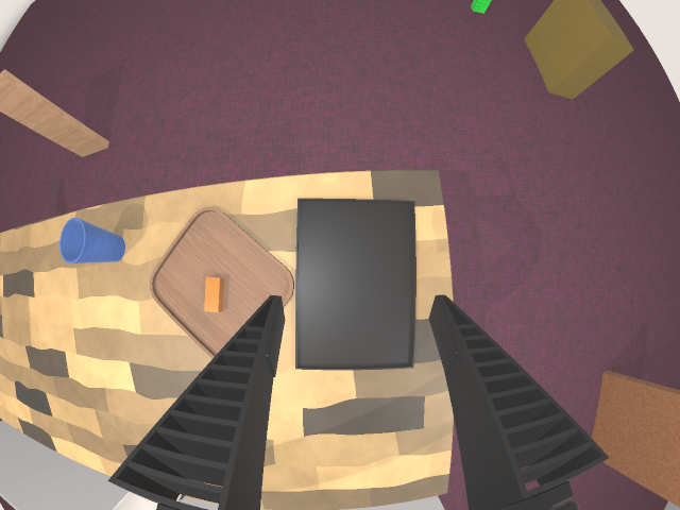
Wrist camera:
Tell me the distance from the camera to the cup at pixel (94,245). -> 327 mm
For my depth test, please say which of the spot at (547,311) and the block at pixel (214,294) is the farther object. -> the spot at (547,311)
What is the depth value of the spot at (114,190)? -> 1092 mm
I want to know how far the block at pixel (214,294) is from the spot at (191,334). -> 80 mm
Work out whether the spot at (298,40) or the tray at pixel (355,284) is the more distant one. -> the spot at (298,40)
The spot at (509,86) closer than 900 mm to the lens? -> no
